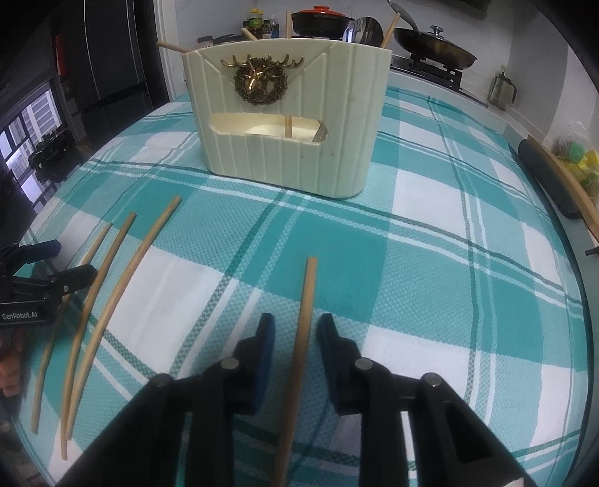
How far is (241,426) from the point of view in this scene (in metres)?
0.093

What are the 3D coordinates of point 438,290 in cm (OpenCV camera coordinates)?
(9.9, 2.2, 13.6)

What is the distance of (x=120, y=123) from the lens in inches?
28.19

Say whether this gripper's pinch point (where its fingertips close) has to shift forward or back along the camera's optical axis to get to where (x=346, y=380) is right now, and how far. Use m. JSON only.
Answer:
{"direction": "back", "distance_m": 0.058}

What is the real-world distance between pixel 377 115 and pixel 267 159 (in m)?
0.092

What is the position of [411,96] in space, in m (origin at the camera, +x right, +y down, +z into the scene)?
(0.292, -0.408, 0.415)

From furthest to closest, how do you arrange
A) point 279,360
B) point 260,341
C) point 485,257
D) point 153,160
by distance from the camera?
point 153,160 → point 485,257 → point 279,360 → point 260,341

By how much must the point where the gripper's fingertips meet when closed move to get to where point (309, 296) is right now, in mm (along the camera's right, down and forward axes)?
(7, -14, 5)

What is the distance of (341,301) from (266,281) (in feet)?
0.156

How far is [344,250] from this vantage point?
0.155 metres

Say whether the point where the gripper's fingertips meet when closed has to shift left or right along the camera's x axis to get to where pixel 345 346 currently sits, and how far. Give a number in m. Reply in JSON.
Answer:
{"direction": "right", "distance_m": 0.020}

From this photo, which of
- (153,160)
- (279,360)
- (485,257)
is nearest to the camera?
(279,360)

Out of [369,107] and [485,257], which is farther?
[485,257]

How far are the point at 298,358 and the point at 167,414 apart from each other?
0.076 meters

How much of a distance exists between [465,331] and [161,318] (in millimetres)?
200

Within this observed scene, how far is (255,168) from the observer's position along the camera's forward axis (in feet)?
0.599

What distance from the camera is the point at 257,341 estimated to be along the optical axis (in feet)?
0.301

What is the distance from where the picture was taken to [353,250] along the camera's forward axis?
0.155 m

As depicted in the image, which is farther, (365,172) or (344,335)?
(365,172)

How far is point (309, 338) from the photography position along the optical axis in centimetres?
12.1

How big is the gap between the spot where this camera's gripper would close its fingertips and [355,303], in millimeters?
36

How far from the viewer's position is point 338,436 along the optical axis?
0.090 meters

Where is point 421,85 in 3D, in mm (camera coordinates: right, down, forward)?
(318, -438, 391)

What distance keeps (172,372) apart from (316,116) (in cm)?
18.0

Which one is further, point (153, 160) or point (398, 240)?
point (153, 160)

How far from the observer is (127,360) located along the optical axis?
0.105 m

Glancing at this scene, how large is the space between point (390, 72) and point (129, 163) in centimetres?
60.4
